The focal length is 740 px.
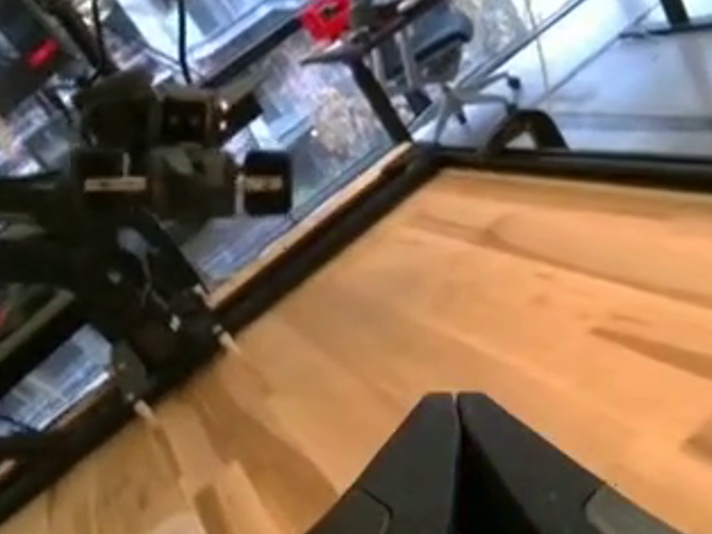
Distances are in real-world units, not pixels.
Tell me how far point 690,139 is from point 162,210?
2.208 m

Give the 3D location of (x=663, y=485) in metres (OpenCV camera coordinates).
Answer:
(0.142, 0.101, 0.332)

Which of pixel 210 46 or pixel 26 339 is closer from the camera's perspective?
pixel 26 339

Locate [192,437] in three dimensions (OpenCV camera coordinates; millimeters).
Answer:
(-144, 151, 654)

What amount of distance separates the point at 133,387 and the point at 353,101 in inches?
121.76

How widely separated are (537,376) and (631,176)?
21.2 centimetres

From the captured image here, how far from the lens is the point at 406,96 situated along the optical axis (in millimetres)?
3596

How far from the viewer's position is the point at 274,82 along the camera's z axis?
3.609m

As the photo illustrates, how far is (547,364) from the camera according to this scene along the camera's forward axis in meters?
0.453

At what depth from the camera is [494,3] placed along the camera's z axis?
3674 millimetres

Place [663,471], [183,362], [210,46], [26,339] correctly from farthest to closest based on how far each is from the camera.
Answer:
[210,46] > [26,339] > [183,362] > [663,471]

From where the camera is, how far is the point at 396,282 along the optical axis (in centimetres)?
67.5

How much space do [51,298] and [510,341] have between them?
0.874 metres

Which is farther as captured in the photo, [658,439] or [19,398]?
[19,398]

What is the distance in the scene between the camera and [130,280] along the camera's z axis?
0.737 m

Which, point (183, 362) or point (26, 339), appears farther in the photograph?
point (26, 339)

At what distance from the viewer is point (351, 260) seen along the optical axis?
78.1cm

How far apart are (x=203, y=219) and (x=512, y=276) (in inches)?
10.42

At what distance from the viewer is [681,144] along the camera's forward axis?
241.8 cm

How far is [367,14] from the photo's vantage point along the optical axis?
2615mm

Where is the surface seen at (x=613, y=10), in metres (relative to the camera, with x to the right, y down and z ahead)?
(1.300, -1.296, 3.731)

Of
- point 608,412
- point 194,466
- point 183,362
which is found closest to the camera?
point 608,412

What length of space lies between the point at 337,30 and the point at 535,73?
1337 millimetres
